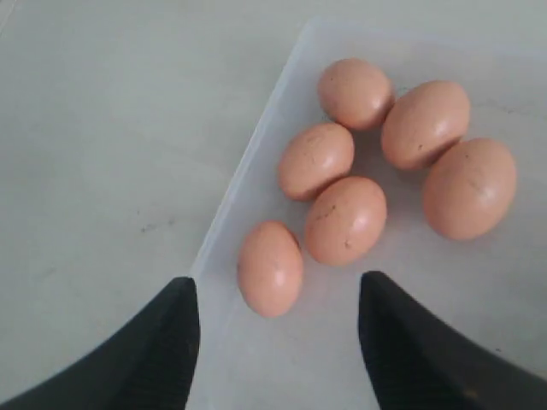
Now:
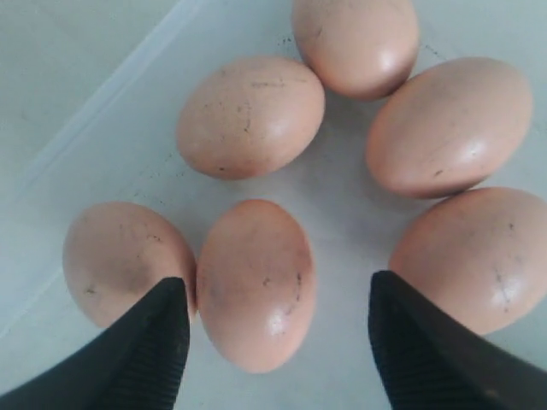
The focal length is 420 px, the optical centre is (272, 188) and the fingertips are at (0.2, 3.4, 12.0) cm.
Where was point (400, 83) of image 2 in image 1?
[387, 110]
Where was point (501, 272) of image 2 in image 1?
[472, 181]
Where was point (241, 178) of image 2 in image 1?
[318, 194]
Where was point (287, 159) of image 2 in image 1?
[341, 172]
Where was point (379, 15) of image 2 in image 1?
[362, 82]
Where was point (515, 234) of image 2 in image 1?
[470, 159]
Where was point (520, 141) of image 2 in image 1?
[465, 114]
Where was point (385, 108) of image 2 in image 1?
[383, 127]
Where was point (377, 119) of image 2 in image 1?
[381, 135]
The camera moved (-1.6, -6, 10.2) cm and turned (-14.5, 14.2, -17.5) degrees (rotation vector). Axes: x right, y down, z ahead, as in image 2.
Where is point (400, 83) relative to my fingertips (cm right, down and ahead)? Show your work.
In image 1: (387, 110)
Lens distortion: small
Corrected for the turn = (387, 110) rotated by (14.5, -14.2, 17.5) degrees = (320, 24)
Parallax in x = 320 - 400 = -80 px
Pixels from centre = 320 - 272 = 48 px
Depth = (focal length × move right - pixels from centre × move ahead) / parallax = (420 × (-1.6) - 48 × 10.2) / (-80) = (-672 - 489.6) / (-80) = -1161.6 / (-80) = 14.5 cm
Right of the camera = (x - centre x) × depth / focal length = (400 - 272) × 14.5 / 420 = 4.4 cm
Down from the camera = (y - centre y) × depth / focal length = (83 - 188) × 14.5 / 420 = -3.6 cm
From the fingertips = (right, down, depth) - fingertips = (4.4, -3.6, 14.5) - (0.2, 3.4, 12.0) = (4.2, -7.0, 2.5) cm
Between the fingers? no
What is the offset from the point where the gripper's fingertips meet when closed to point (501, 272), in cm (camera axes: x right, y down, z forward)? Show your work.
In image 1: (472, 181)
Lens distortion: small
Corrected for the turn = (472, 181) rotated by (14.5, -14.2, 17.5) degrees = (368, 121)
Parallax in y = 121 - 272 = -151 px
Pixels from centre = 121 - 188 = -67 px
Depth = (focal length × move down - pixels from centre × move ahead) / parallax = (420 × (-6) - (-67) × 10.2) / (-151) = (-2520 - (-683.4)) / (-151) = -1836.6 / (-151) = 12.2 cm
Right of the camera = (x - centre x) × depth / focal length = (501 - 272) × 12.2 / 420 = 6.7 cm
Down from the camera = (y - centre y) × depth / focal length = (272 - 188) × 12.2 / 420 = 2.4 cm
From the fingertips = (right, down, depth) - fingertips = (6.7, 2.4, 12.2) - (0.2, 3.4, 12.0) = (6.5, -1.0, 0.2) cm
Between the fingers? no
